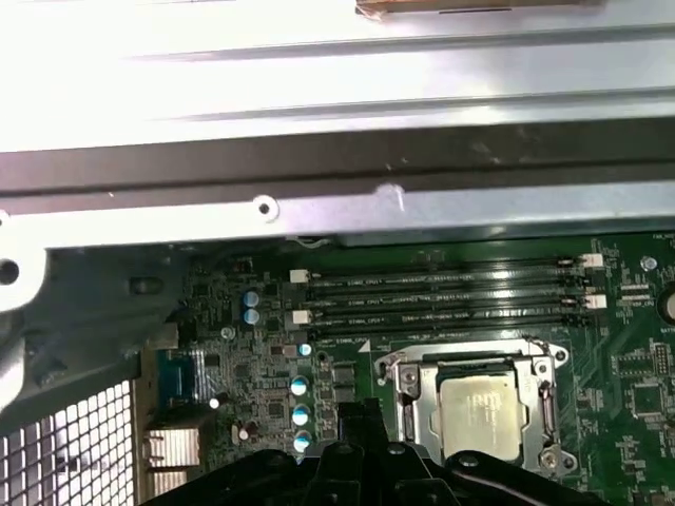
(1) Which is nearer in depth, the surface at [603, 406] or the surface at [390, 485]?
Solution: The surface at [390, 485].
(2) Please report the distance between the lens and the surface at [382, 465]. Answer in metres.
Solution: About 0.107m.
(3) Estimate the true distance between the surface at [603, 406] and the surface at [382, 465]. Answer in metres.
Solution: About 0.174m.
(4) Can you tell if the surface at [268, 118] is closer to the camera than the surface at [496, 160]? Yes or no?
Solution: No.
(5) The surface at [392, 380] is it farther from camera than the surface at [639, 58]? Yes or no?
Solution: No.
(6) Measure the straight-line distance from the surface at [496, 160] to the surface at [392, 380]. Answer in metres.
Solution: About 0.166m.
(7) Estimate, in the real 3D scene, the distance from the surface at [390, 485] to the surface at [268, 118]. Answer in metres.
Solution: About 0.219m.
